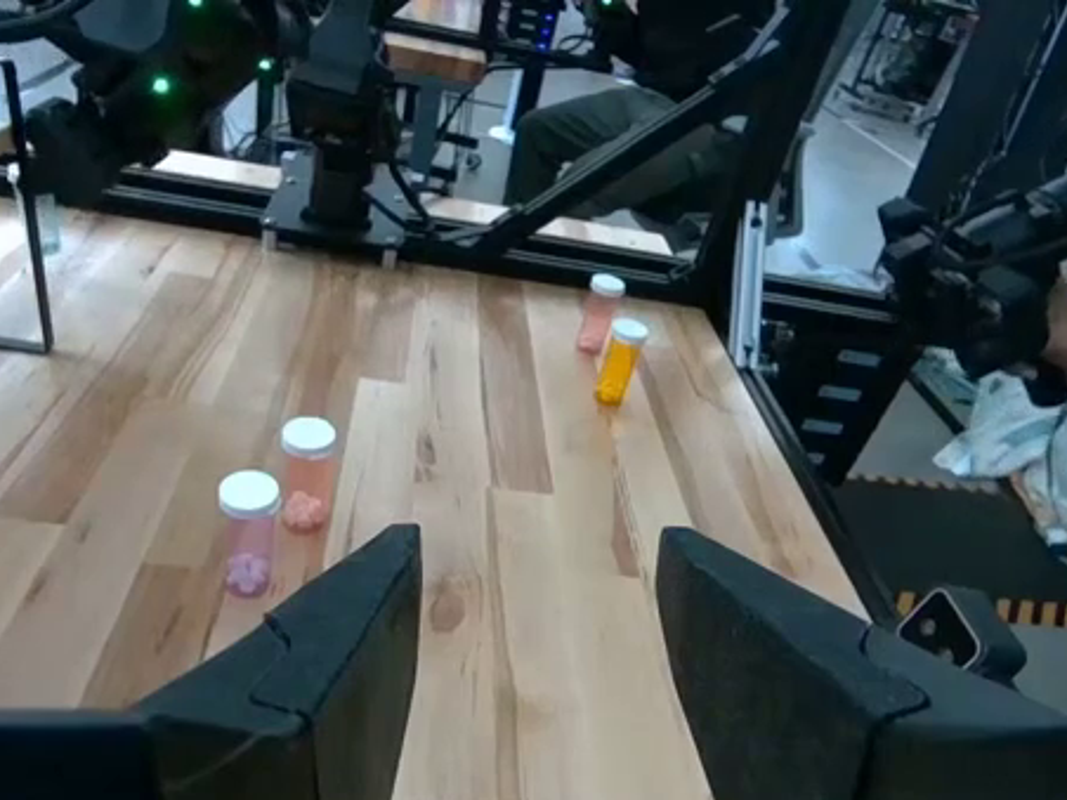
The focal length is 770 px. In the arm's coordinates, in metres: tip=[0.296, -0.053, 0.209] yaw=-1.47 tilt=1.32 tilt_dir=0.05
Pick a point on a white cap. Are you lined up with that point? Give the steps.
White cap: at (251, 492)
Spot straight below the gripper: below the picture
Error right in the picture ≈ -0.087 m
Error up in the picture ≈ 0.190 m
Picture right, in the arm's axes = (cos(yaw), sin(yaw)) = (cos(-1.47), sin(-1.47)) = (0.101, -0.995)
Picture up, in the arm's axes = (-sin(yaw), cos(yaw)) = (0.995, 0.101)
Move = error right * picture right + error up * picture up = -0.087 * (0.101, -0.995) + 0.190 * (0.995, 0.101) = (0.180, 0.106) m
Target = tip + move = (0.296, -0.053) + (0.180, 0.106) = (0.476, 0.053) m
Length of the move = sqrt(0.180^2 + 0.106^2) = 0.209 m
Lined up (within 0.02 m)? 0.209 >= 0.02, so no
